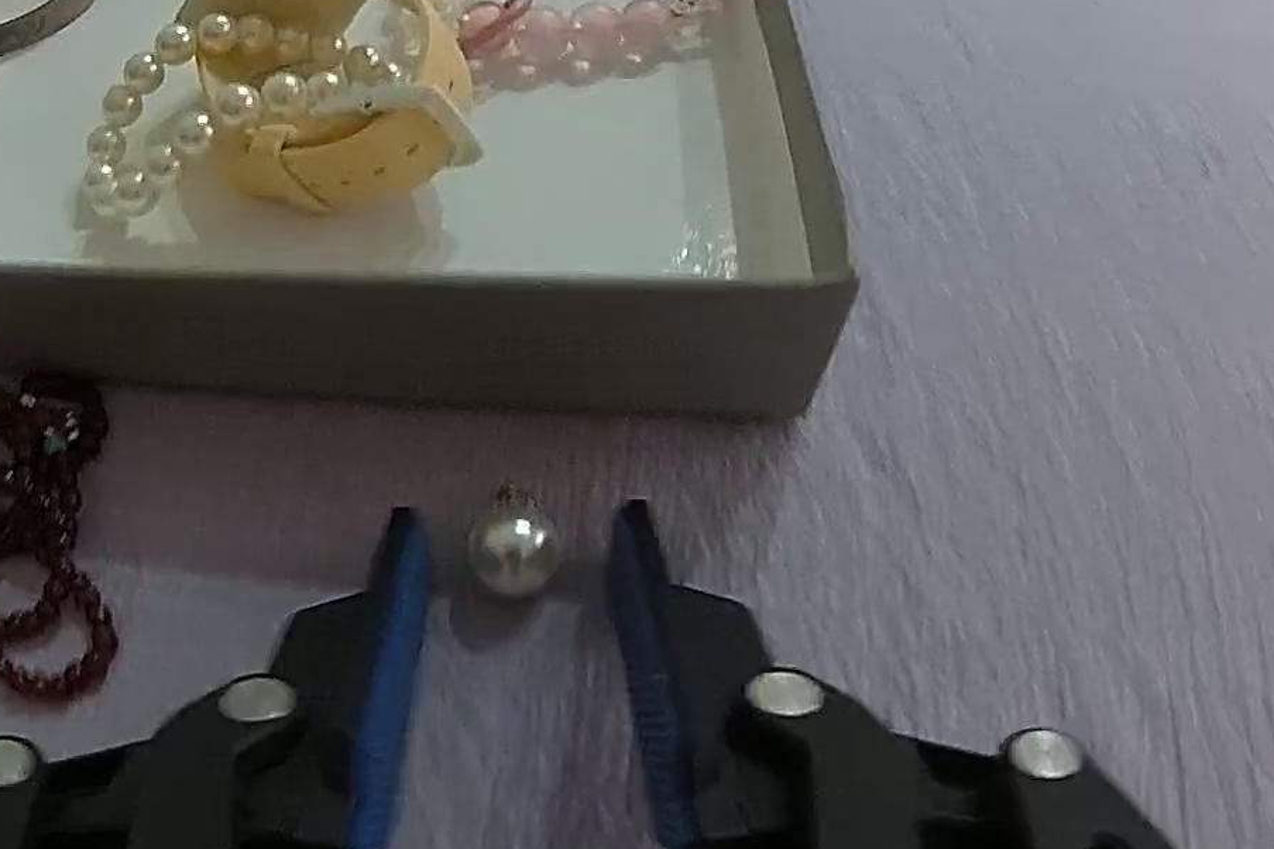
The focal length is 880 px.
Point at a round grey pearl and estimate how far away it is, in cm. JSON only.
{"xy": [510, 546], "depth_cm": 12.2}
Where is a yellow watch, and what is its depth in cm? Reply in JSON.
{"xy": [377, 138], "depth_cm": 15.3}
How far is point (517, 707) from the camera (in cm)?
11.5
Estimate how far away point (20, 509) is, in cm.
12.9
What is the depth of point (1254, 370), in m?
0.145
